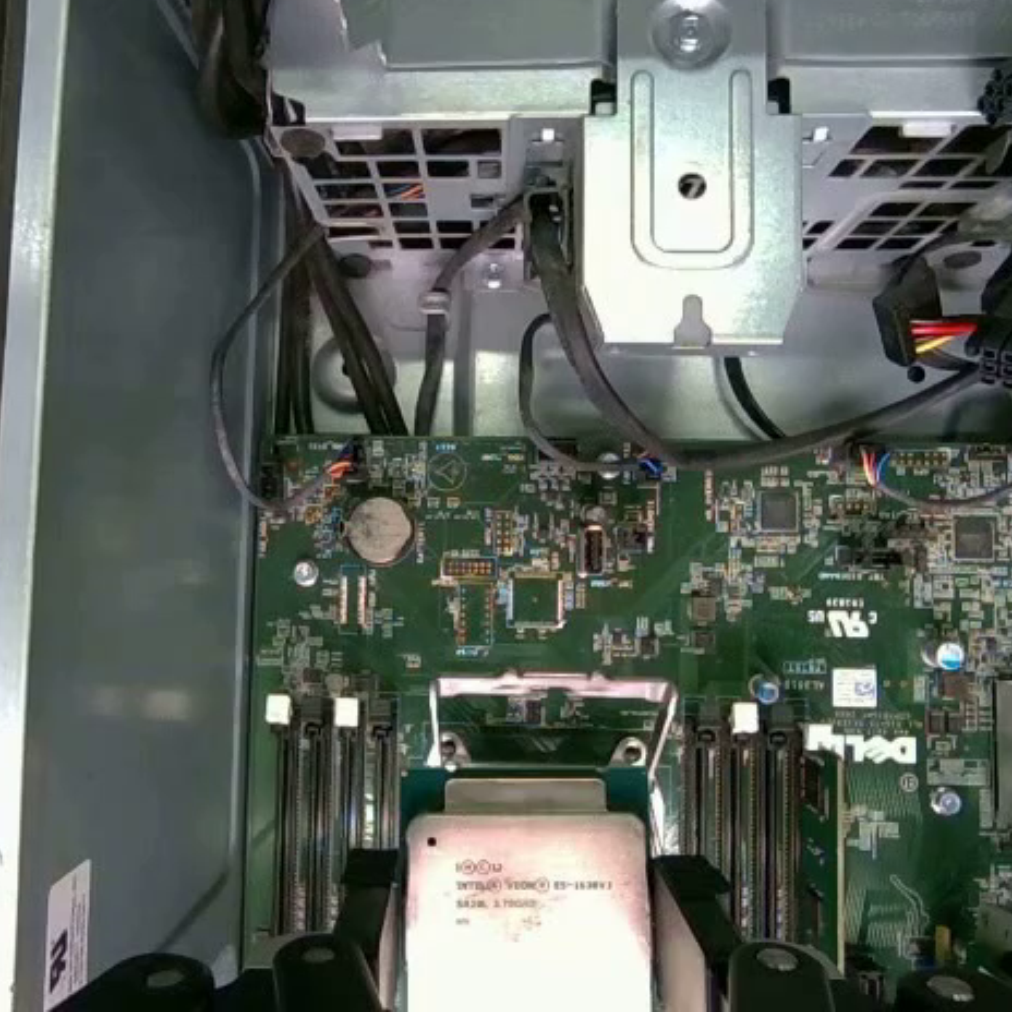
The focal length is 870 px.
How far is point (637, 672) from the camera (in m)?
0.26
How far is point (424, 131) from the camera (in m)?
0.20
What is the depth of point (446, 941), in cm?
14.8
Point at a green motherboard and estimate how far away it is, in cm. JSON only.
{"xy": [832, 629], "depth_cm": 26.1}
